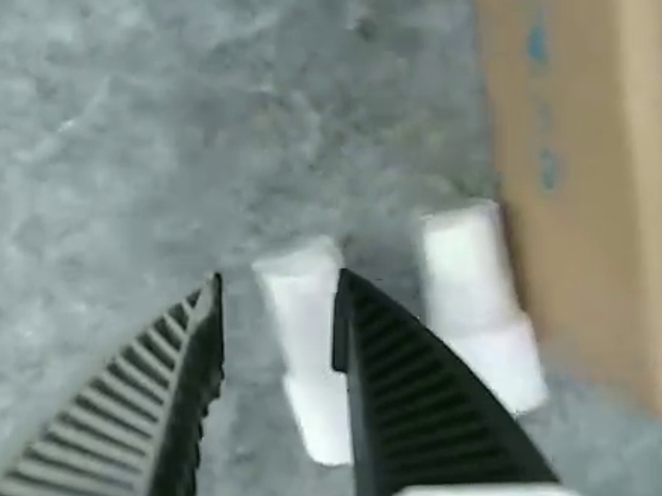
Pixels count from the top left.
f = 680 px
Query: Please tell me the depth of the spot at (95, 285) as seen from the camera. Tell me briefly.
Result: 15.3cm, roughly.
Query: Please tell me the depth of the spot at (243, 345) as seen from the camera. Tell me briefly.
Result: 15.9cm, roughly.
Query: Please tell me the depth of the spot at (229, 422) as seen from the camera. Tell me briefly.
Result: 16.1cm, roughly.
Query: Please tell me the depth of the spot at (103, 419) as seen from the camera. Tell me briefly.
Result: 9.4cm, roughly.
Query: Please tell me the depth of the spot at (480, 143) as seen from the camera. Tell me briefly.
Result: 15.9cm, roughly.
Query: Please tell me the depth of the spot at (291, 67) as seen from the camera. Tell me briefly.
Result: 15.1cm, roughly.
Query: Estimate the real-world distance between the spot at (103, 419) and the spot at (95, 285). Tell me briefly.
Result: Approximately 6.4cm.
